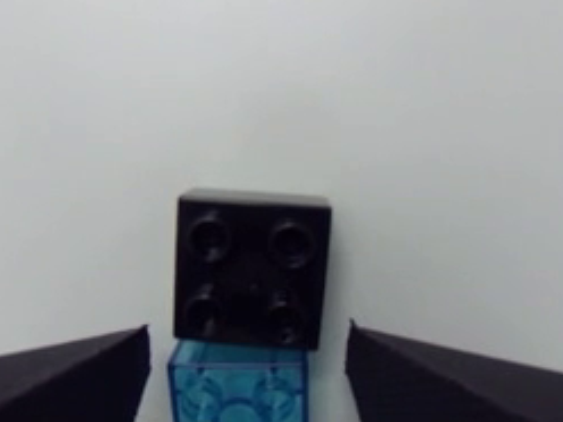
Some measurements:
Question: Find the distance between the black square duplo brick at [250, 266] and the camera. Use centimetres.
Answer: That's 12.3 cm.

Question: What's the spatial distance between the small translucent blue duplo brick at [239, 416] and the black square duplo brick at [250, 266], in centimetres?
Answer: That's roughly 3.6 cm.

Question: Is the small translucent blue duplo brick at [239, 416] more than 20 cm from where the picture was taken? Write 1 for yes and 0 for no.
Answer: 0

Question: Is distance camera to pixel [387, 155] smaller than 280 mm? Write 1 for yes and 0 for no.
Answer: 1

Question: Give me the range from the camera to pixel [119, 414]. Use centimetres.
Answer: 10.6 cm, roughly.

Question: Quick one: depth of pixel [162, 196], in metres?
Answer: Roughly 0.121 m.

